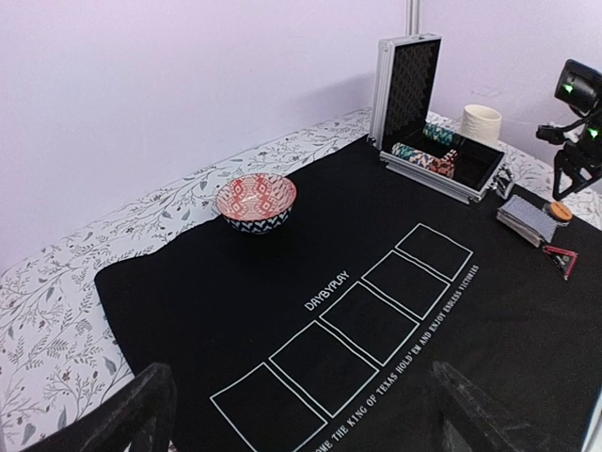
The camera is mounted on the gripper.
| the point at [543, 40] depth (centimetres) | 51.5 |
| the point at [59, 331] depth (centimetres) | 34.6 |
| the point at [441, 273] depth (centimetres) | 39.4 |
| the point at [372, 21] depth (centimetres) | 69.9 |
